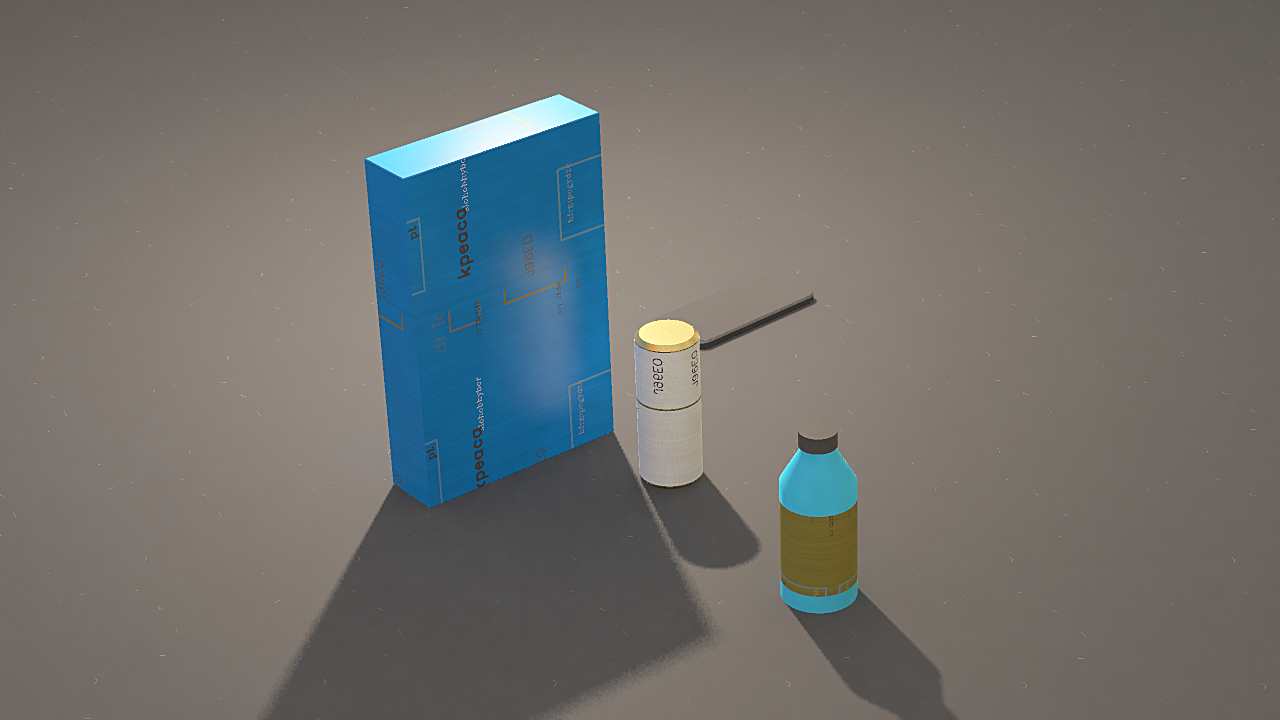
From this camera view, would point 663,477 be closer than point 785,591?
No

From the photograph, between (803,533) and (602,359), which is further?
(602,359)

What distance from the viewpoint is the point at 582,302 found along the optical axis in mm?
2296

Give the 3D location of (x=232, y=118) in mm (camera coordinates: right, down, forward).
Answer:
(-445, -264, 3020)

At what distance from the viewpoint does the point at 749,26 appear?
3.210 m

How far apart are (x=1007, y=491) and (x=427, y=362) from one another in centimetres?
48.4

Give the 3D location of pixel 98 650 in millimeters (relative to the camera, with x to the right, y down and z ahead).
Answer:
(-411, 221, 2101)

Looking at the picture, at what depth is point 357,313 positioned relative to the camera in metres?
2.590

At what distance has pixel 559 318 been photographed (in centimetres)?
228.6

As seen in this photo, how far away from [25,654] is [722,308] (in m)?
0.758

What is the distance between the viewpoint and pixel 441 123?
9.800ft

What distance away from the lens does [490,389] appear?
2.265m

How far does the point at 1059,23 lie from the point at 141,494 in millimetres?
1351

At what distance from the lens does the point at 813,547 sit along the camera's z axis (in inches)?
82.04

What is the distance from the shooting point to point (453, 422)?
7.388 ft

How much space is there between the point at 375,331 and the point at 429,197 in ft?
1.385

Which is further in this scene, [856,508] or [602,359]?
[602,359]
